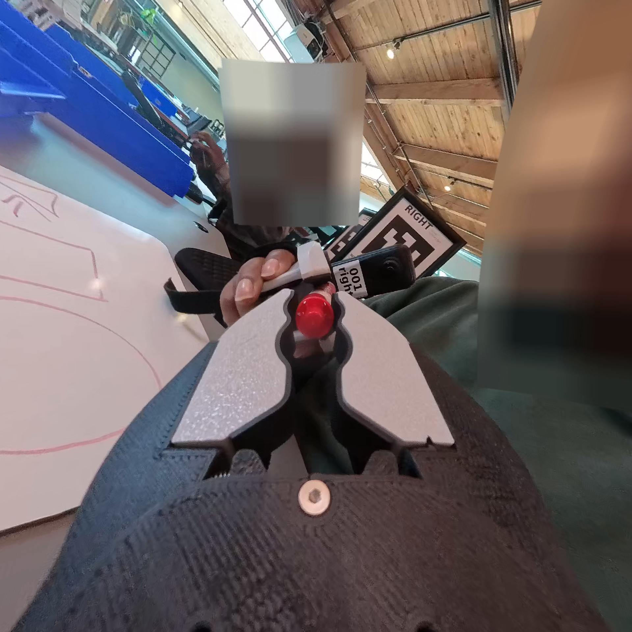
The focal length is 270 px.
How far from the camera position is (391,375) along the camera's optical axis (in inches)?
3.22

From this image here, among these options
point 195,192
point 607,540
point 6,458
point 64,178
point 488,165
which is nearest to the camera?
point 6,458

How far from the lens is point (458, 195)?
4.89m

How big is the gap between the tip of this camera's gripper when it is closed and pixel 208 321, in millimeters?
206

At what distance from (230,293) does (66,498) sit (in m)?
0.14

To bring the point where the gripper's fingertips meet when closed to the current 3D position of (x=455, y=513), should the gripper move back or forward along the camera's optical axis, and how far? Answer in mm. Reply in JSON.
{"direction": "back", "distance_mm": 97}

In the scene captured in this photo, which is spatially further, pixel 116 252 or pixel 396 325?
pixel 396 325

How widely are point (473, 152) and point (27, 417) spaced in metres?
5.15

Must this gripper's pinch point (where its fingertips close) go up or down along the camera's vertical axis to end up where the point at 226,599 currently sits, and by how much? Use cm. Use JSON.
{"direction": "down", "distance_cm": 5.0}

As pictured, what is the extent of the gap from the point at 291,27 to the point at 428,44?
82.08 inches

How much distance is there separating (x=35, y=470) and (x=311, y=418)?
0.685 feet

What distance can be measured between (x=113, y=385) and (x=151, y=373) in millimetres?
29

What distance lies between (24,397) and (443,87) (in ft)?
15.48

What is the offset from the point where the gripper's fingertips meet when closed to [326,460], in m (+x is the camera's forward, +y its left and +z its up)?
(0.106, -0.011, -0.145)

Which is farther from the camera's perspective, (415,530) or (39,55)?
(39,55)

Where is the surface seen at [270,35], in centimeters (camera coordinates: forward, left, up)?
(465.2, 80.6, 491.8)

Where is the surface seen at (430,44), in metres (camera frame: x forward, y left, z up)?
(3.142, -1.359, 3.216)

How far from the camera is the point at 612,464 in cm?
18.2

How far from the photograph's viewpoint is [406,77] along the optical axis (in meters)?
3.79

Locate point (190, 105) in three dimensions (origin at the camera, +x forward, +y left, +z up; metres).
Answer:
(4.710, 2.231, 3.745)

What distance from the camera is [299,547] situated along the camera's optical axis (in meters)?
0.04

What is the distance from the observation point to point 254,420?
0.07 m

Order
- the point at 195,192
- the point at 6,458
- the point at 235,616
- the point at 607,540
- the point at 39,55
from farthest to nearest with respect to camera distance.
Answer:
the point at 195,192
the point at 39,55
the point at 607,540
the point at 6,458
the point at 235,616

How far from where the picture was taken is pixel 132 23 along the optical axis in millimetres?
4338

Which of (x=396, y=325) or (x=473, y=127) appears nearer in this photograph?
(x=396, y=325)

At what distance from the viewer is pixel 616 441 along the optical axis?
19.1 cm

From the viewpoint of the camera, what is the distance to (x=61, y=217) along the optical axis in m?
0.26
